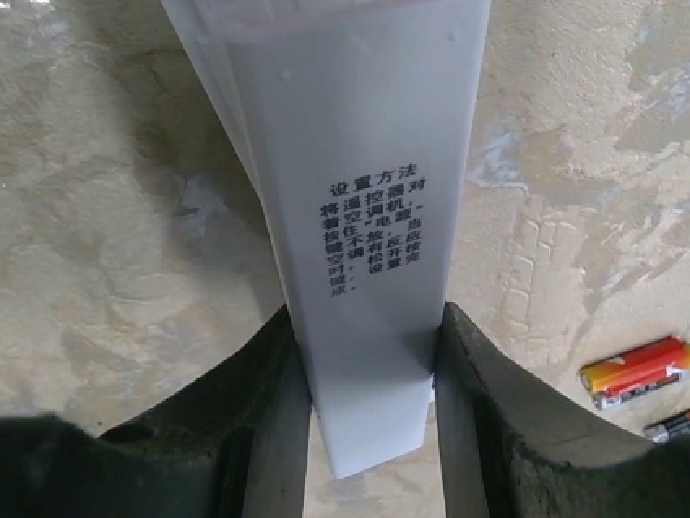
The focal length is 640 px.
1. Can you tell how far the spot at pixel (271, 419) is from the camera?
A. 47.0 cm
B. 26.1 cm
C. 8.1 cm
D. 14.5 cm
C
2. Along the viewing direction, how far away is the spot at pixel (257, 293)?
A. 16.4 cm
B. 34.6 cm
A
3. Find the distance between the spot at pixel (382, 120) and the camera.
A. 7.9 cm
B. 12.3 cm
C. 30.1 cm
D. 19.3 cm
A
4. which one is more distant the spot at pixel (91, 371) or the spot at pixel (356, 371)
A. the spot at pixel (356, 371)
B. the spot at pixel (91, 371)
B
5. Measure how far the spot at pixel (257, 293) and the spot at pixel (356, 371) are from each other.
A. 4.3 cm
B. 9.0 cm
A
